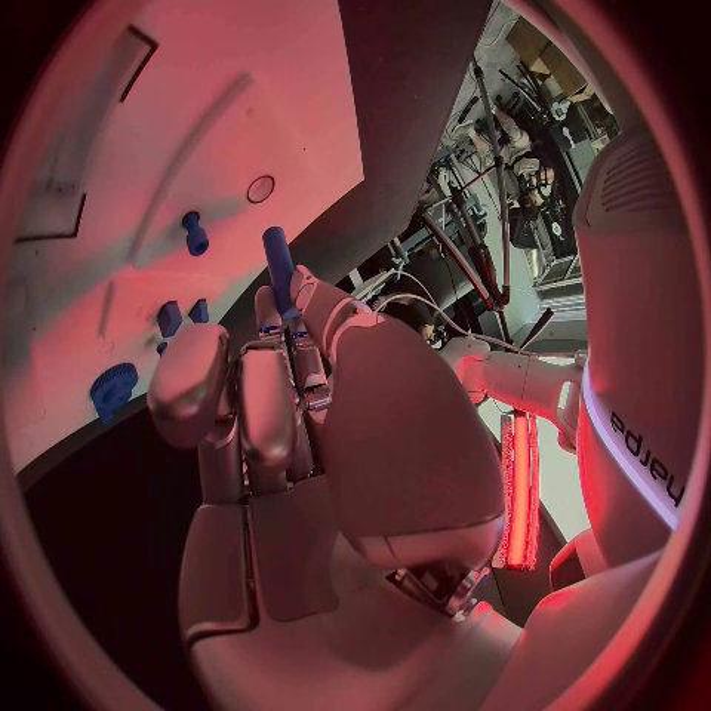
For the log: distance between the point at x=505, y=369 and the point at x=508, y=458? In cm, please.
33.2
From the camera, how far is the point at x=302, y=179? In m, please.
0.140
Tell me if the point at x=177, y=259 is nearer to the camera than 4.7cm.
no
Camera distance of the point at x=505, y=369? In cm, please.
32.7
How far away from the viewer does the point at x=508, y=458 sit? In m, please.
0.473
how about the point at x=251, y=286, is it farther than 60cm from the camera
no
